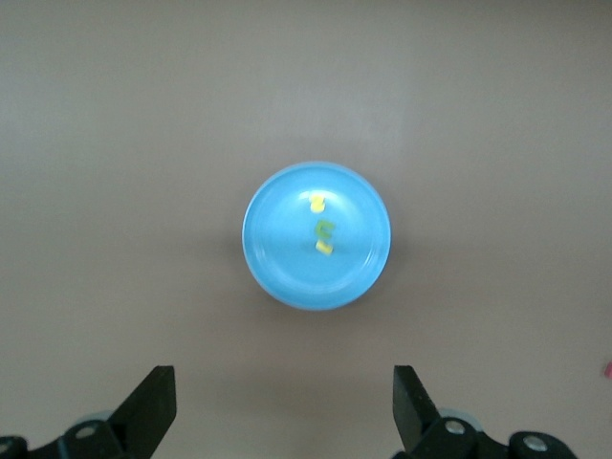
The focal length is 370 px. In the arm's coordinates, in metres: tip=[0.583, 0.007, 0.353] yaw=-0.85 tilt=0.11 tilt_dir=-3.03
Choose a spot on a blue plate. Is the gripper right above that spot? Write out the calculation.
Blue plate: at (317, 227)
Spot straight below the gripper: (317, 233)
Gap right in the picture ≈ 0.002 m
Gap up in the picture ≈ 0.009 m
Picture right, in the arm's axes = (cos(yaw), sin(yaw)) = (cos(-0.85), sin(-0.85)) = (0.660, -0.751)
Picture up, in the arm's axes = (-sin(yaw), cos(yaw)) = (0.751, 0.660)
Move = gap right * picture right + gap up * picture up = 0.002 * (0.660, -0.751) + 0.009 * (0.751, 0.660) = (0.008, 0.004) m
Goal = tip + move = (0.583, 0.007) + (0.008, 0.004) = (0.591, 0.011) m
Length of the move = sqrt(0.008^2 + 0.004^2) = 0.009 m
Lined up (within 0.02 m)? 0.009 < 0.02, so yes
